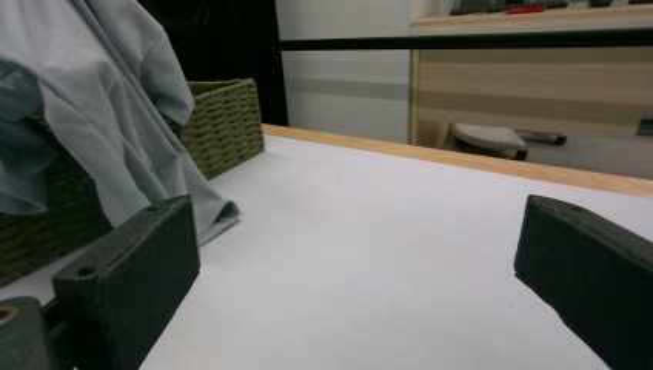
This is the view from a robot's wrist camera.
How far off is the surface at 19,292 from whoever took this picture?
310mm

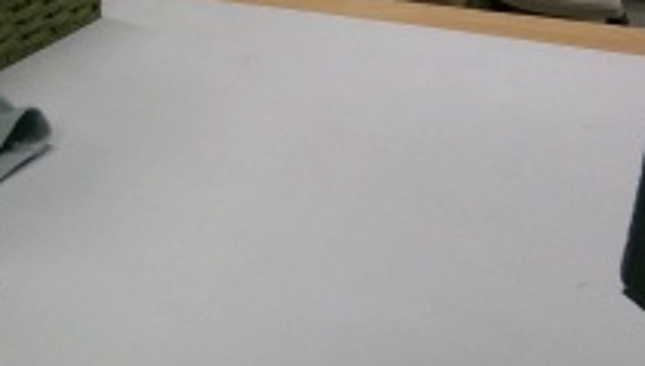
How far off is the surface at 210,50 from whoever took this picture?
472mm

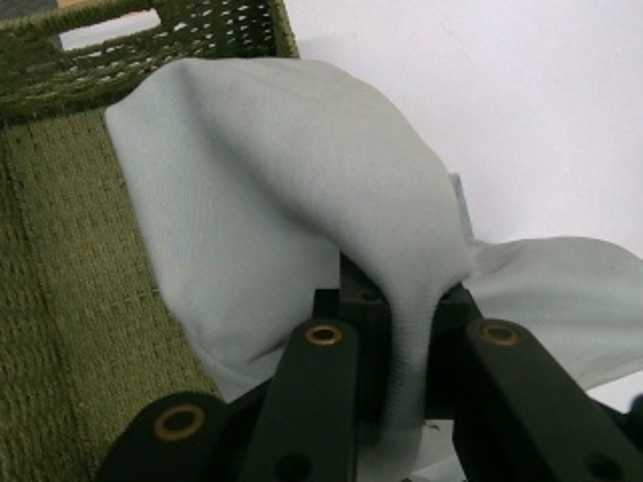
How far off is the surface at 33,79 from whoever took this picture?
348mm

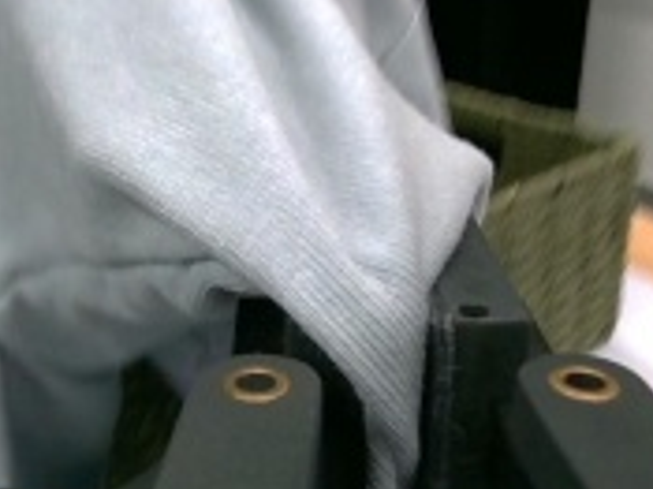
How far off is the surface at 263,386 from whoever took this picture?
77mm

